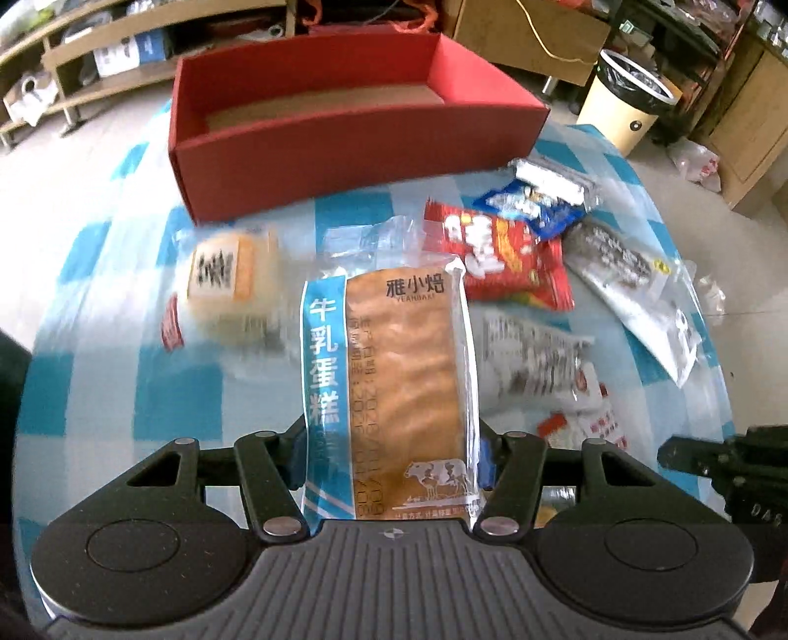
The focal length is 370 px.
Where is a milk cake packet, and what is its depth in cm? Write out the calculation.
Position in the image: (387, 345)
Endpoints: (303, 394), (476, 388)
Size in pixels = √((476 - 303)² + (394 - 388)²) = 173 px
Real size ≈ 6.1 cm
Depth = focal length · real size / size in pixels = 370 · 6.1 / 173 = 13.0 cm
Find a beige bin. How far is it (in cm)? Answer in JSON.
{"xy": [622, 123], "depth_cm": 76.7}
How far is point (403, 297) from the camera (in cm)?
13.8
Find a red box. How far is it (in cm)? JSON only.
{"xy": [277, 123], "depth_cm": 18.7}
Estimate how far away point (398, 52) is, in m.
0.321
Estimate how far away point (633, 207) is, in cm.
32.1
